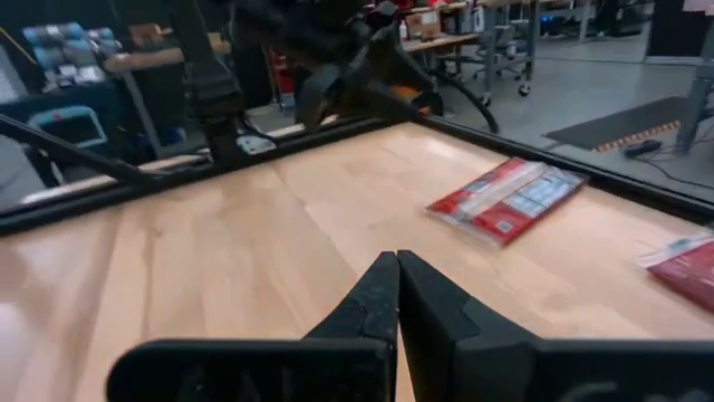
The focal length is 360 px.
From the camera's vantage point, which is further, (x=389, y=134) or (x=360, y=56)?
(x=389, y=134)

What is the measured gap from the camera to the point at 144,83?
228.0 cm

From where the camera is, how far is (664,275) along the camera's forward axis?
0.277m

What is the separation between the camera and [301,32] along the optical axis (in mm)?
335

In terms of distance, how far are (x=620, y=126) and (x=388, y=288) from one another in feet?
10.782

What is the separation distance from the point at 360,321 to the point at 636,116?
11.660 ft

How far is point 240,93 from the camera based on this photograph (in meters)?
0.588

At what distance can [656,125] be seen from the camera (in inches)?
102.10

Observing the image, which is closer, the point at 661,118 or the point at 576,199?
the point at 576,199

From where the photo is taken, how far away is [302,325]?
0.960ft

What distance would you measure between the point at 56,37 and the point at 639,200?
9.346ft

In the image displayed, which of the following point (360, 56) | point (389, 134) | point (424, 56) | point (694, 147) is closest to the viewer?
point (360, 56)

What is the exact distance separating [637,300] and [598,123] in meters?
3.100

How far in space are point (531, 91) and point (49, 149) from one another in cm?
417.6

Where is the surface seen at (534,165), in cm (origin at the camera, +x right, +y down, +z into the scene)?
(22.1, -4.7, 45.4)

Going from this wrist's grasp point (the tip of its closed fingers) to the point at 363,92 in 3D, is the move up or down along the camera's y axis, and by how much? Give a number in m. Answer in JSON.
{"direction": "up", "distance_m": 0.119}

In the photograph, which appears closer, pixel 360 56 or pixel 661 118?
pixel 360 56

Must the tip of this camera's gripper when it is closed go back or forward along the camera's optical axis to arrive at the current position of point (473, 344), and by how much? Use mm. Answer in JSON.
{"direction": "back", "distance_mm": 54}

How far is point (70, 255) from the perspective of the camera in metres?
0.448

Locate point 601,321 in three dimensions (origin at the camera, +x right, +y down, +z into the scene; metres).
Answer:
(0.174, 0.084, 0.257)

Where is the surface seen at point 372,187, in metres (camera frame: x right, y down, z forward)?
(0.018, -0.022, 0.499)

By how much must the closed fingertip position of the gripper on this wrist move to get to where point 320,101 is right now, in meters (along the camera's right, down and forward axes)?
(-0.042, -0.103, 0.191)

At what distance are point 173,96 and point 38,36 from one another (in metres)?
0.733

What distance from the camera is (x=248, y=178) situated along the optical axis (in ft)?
1.935

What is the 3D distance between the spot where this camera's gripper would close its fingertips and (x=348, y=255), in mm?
262

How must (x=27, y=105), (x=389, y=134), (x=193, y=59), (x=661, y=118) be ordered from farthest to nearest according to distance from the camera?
(x=661, y=118) → (x=27, y=105) → (x=389, y=134) → (x=193, y=59)

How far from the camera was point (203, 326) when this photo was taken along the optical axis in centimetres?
30.7
